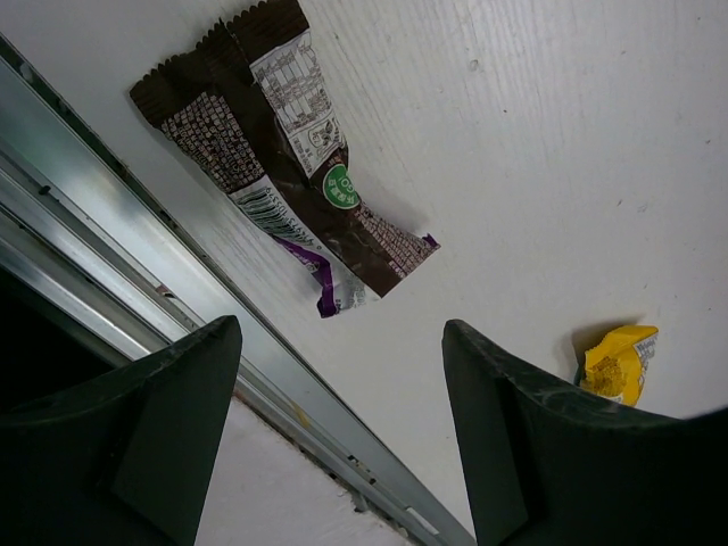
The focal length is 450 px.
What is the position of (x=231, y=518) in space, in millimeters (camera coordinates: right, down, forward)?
(-80, 155, 285)

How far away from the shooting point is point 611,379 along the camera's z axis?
0.955ft

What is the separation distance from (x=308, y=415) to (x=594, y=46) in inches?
9.29

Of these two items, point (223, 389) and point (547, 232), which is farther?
point (547, 232)

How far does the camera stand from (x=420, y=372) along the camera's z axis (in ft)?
0.875

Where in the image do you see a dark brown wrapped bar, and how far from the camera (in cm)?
(284, 154), 15.1 cm

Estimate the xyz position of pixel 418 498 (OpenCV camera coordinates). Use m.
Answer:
(0.050, 0.177, 0.355)

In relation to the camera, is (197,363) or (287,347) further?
(287,347)

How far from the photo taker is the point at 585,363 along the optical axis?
285mm

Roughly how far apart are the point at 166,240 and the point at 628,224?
24.4cm

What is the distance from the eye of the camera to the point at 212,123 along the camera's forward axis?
0.142m

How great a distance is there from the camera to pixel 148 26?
0.138m

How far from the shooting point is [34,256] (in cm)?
17.1

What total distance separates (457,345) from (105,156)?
14.2cm

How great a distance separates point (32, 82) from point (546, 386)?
17.7 centimetres

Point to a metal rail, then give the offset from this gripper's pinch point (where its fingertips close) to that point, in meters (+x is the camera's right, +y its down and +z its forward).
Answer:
(137,273), offset (-0.088, -0.018, 0.040)

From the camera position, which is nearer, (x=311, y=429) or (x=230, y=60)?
(x=230, y=60)

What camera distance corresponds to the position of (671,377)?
36.7 centimetres

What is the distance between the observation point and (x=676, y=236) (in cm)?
27.0
